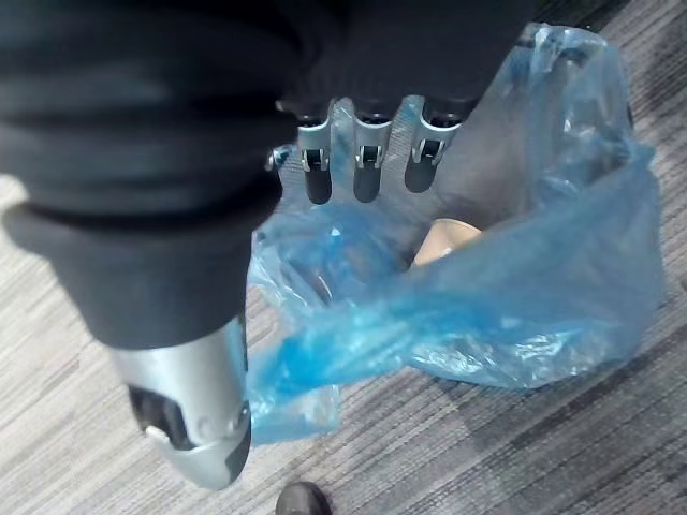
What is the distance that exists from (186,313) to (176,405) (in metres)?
0.025

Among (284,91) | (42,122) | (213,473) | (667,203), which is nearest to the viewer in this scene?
(42,122)

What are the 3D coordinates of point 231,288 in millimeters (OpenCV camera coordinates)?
(-22, 4, 69)

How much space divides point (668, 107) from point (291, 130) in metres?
0.549

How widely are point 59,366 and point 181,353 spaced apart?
36.69 inches

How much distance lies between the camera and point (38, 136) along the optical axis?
0.043 m

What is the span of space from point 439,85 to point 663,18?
24.43 inches

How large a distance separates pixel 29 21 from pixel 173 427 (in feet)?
0.258

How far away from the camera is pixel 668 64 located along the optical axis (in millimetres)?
402

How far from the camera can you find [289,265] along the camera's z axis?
0.234 metres

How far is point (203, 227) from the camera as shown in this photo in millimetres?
57

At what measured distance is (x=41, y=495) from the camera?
0.619m

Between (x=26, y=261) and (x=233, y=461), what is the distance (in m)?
1.152

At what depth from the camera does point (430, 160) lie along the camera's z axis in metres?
0.169

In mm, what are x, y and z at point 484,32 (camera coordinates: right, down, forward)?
(32, -51, 70)

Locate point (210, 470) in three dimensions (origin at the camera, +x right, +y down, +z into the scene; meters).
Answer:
(-0.035, 0.058, 0.093)

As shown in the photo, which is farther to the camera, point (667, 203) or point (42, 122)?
point (667, 203)

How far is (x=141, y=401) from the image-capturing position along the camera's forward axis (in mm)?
73

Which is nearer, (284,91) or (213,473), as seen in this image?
(284,91)

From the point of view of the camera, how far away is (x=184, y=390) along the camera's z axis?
0.237 ft

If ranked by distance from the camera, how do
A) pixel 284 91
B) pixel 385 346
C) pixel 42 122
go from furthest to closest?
pixel 385 346
pixel 284 91
pixel 42 122

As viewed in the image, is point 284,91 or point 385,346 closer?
point 284,91

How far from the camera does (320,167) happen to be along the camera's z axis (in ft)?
0.656
